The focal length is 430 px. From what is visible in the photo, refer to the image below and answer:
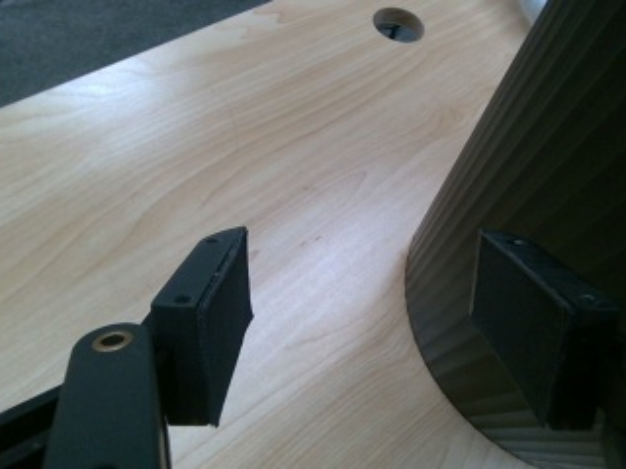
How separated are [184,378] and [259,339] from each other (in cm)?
16.8

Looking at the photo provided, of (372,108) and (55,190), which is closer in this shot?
(55,190)

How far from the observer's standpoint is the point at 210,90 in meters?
0.321

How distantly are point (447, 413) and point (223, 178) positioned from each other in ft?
0.650

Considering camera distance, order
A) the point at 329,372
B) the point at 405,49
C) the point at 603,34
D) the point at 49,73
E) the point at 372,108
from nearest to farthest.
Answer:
1. the point at 603,34
2. the point at 329,372
3. the point at 372,108
4. the point at 405,49
5. the point at 49,73

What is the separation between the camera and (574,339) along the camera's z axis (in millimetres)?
68

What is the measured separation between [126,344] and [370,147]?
271 mm

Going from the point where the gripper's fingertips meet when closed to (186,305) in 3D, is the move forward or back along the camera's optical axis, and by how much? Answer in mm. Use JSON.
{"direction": "back", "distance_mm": 42}

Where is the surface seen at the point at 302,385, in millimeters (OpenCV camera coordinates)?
(-6, 82, 229)

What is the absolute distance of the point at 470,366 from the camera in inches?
7.85

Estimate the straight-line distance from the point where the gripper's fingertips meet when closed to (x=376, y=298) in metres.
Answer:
0.151

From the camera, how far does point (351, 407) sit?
227mm

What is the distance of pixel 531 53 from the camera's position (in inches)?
5.63

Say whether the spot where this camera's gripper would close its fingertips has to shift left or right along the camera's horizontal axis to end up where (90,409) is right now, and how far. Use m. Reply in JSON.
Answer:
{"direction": "left", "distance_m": 0.041}

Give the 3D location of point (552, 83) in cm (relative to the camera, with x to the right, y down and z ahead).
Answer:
(7.4, -4.7, 12.8)

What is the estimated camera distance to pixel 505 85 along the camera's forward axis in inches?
6.35

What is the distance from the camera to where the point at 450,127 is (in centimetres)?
33.6

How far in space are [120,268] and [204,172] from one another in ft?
0.269

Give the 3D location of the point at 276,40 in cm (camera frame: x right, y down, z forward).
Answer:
(-3.0, -16.4, 35.8)

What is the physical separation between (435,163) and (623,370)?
267 mm

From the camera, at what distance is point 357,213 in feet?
0.937

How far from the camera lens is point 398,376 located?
238 millimetres

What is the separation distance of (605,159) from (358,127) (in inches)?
8.76

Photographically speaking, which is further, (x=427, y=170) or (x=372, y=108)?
(x=372, y=108)

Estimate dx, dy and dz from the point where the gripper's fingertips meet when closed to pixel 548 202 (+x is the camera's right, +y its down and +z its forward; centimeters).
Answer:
(5.7, -1.7, 1.0)

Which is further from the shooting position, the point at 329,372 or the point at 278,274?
the point at 278,274

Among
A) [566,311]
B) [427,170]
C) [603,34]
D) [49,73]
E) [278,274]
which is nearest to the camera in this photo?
[566,311]
